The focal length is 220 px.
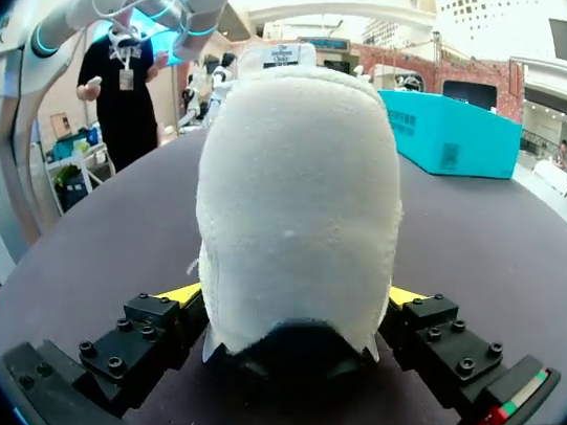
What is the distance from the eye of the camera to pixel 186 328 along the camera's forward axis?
74 millimetres

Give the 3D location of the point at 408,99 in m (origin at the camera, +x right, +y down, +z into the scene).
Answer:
(0.254, -0.230, 0.357)

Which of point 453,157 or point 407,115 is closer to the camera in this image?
point 453,157

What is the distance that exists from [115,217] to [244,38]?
7.555 meters

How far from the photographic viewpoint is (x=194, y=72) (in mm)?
3544

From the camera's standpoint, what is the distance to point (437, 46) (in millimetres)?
3567

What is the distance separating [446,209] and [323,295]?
0.256m

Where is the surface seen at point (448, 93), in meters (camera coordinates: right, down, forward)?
(4.448, -3.217, 4.095)

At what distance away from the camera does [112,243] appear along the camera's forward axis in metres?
0.186

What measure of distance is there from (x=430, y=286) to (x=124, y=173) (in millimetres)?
550

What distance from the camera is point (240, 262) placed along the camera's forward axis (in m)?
0.055

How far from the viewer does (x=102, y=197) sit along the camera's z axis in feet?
0.952

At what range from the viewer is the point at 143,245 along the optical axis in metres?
0.185

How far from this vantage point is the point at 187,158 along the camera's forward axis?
0.436 meters

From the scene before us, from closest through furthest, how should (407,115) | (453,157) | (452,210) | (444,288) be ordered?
(444,288) < (452,210) < (453,157) < (407,115)

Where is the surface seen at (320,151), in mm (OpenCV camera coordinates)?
(9, -14, 50)

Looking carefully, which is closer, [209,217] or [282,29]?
[209,217]

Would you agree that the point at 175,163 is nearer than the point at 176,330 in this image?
No

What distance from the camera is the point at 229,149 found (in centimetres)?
5.2

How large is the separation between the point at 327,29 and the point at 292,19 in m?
1.163

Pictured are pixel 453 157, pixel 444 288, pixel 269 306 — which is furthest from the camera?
pixel 453 157

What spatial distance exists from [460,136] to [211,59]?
623.7 centimetres

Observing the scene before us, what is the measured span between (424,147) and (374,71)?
244.07 inches
